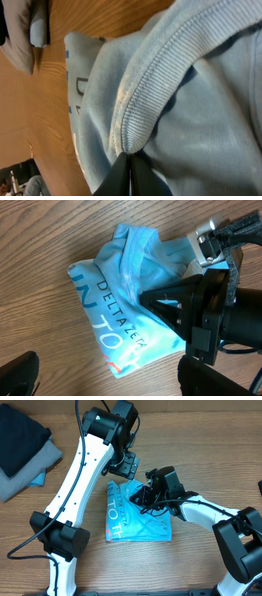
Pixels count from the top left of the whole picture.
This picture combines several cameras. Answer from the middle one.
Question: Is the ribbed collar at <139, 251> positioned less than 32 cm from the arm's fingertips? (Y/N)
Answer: Y

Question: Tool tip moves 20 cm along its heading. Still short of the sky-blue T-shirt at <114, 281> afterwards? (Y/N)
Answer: N

